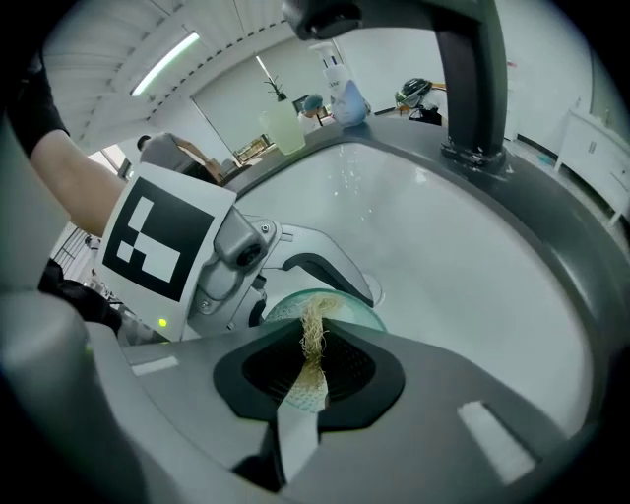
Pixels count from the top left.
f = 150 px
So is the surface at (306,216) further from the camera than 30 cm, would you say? no
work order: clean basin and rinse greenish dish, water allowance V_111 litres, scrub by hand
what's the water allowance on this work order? V_111 litres
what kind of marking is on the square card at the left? black and white blocky marker pattern
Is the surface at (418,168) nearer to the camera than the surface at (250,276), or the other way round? surface at (250,276)
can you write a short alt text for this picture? a fisheye view of a gripper holding a tan stringy bundle over a pale basin with a round greenish dish in it.
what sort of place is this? an indoor room with white walls
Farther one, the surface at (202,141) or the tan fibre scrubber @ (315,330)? surface at (202,141)
